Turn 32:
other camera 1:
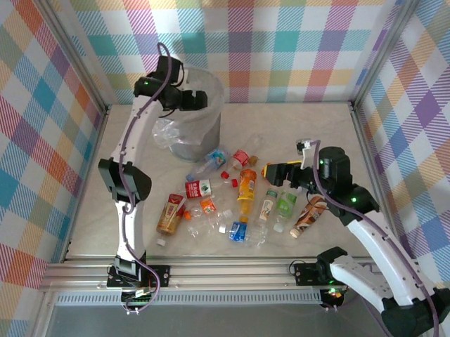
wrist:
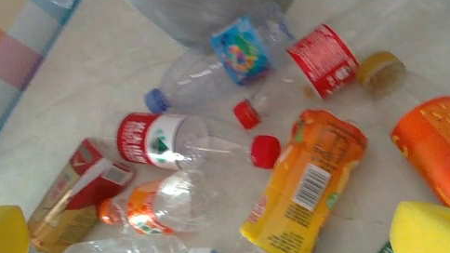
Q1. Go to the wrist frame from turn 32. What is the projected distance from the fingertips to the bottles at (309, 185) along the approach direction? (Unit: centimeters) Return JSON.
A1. {"estimate_cm": 15.9}

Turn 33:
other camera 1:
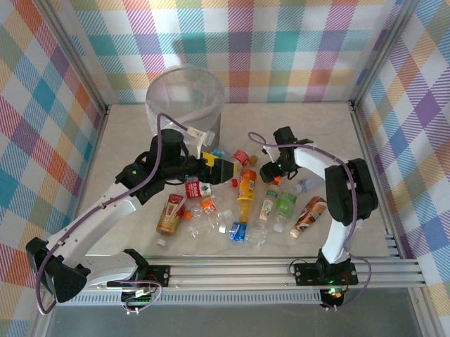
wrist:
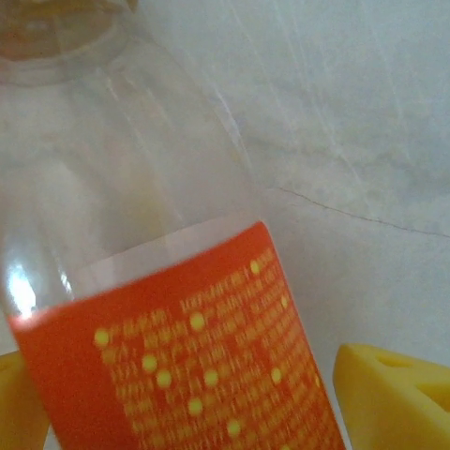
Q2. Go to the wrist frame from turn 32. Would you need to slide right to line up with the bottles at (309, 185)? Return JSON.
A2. {"estimate": true}

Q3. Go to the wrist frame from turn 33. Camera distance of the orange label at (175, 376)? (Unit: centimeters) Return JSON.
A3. {"estimate_cm": 5.8}

